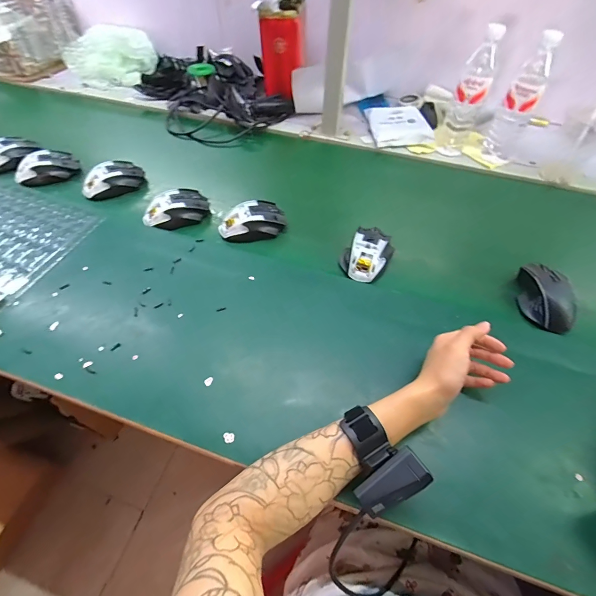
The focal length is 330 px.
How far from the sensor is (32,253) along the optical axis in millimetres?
544

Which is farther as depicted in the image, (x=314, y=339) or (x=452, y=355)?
(x=314, y=339)

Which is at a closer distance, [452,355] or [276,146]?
[452,355]

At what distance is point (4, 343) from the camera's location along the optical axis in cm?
44.6

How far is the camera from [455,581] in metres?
0.425

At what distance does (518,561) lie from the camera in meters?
0.318

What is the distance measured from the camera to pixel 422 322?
0.488 metres

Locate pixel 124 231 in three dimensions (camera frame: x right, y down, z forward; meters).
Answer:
(-0.303, -0.116, 0.578)

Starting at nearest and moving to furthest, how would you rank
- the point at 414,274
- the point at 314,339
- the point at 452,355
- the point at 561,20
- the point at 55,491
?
the point at 452,355 < the point at 314,339 < the point at 414,274 < the point at 561,20 < the point at 55,491

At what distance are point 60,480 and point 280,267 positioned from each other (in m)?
0.994

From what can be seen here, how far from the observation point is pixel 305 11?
798 mm

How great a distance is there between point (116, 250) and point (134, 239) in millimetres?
34

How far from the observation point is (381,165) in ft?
2.446

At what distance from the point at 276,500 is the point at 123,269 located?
0.415 m

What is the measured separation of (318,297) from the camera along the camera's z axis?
1.649 ft

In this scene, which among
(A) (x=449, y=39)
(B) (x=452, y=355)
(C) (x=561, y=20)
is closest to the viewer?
(B) (x=452, y=355)

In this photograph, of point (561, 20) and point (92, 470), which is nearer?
point (561, 20)

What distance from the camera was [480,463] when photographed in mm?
376

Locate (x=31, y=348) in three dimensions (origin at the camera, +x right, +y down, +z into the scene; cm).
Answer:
(-35.5, 6.7, 44.2)

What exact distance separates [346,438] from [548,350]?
0.350 m

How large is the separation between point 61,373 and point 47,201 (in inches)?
14.74

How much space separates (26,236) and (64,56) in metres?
0.745

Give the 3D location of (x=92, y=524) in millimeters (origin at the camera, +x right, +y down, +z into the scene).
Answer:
(-583, 643, 944)
